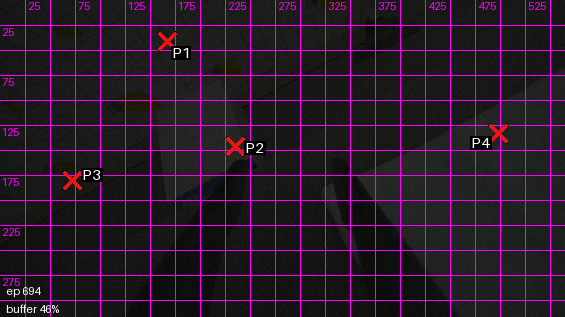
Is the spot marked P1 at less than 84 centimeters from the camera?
Yes
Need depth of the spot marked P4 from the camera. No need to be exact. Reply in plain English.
The range from the camera to the spot marked P4 is 16 centimeters.
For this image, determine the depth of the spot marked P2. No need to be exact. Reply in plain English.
The camera sees the spot marked P2 at a depth of 51 centimeters.
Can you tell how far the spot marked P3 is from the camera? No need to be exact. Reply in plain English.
The depth of the spot marked P3 is 69 centimeters.
